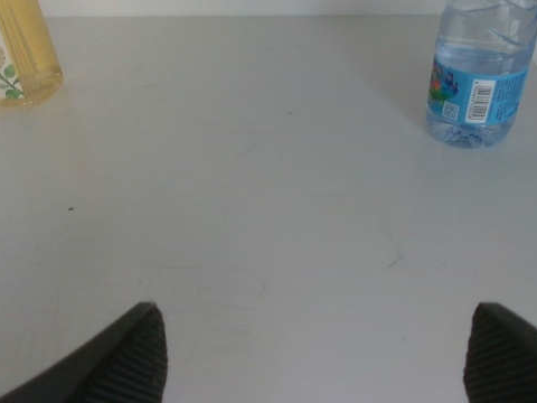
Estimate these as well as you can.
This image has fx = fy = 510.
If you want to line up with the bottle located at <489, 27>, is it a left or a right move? right
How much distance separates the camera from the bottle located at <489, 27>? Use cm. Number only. 31.6
